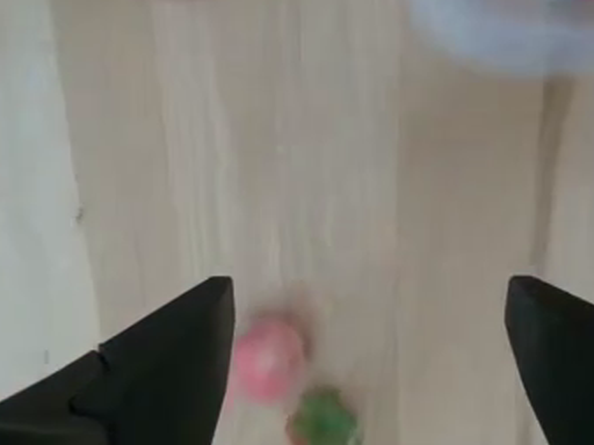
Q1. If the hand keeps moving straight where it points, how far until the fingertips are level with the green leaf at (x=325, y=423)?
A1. Roughly 9.0 centimetres ahead of the tips.

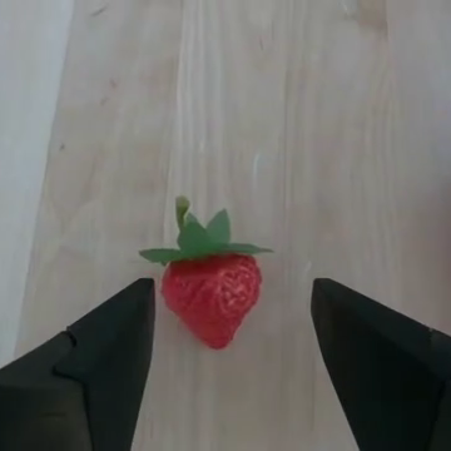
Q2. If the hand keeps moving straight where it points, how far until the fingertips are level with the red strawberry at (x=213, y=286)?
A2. Roughly 1.1 centimetres ahead of the tips.

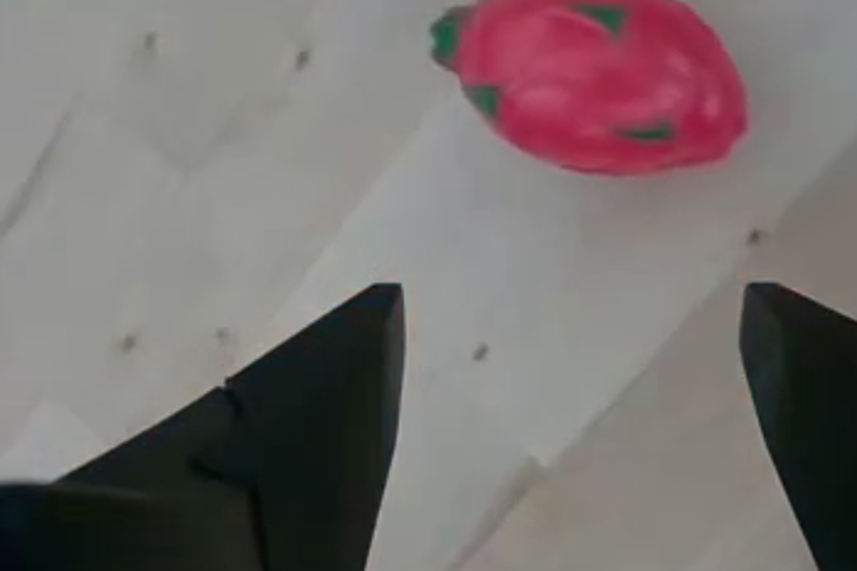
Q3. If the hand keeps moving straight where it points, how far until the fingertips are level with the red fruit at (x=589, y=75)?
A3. Roughly 7.9 centimetres ahead of the tips.

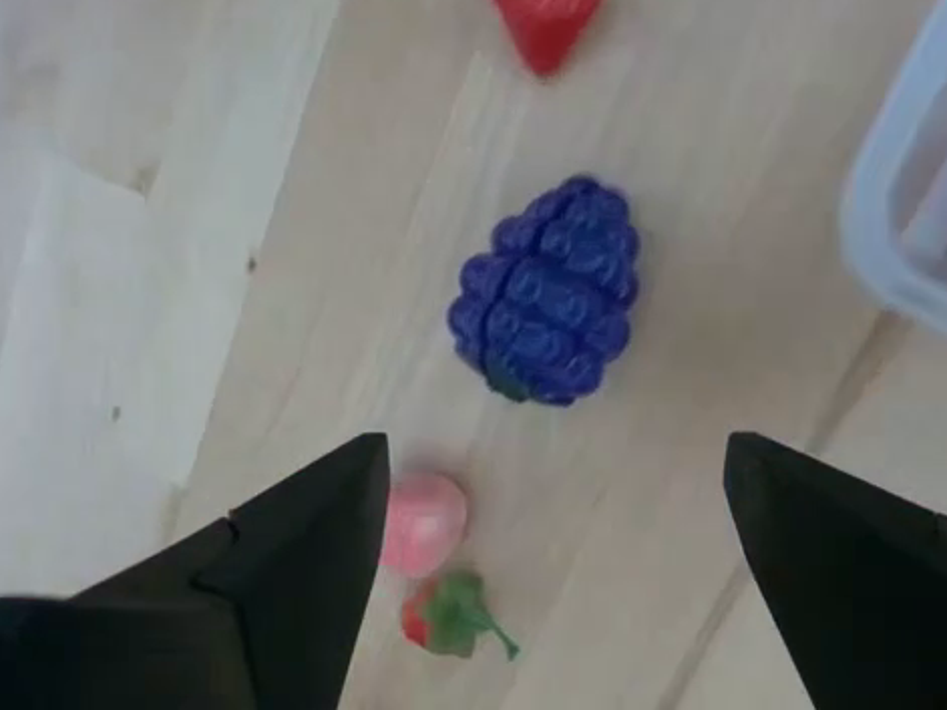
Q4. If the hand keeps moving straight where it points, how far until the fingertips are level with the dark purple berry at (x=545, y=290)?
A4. Roughly 6.1 centimetres ahead of the tips.

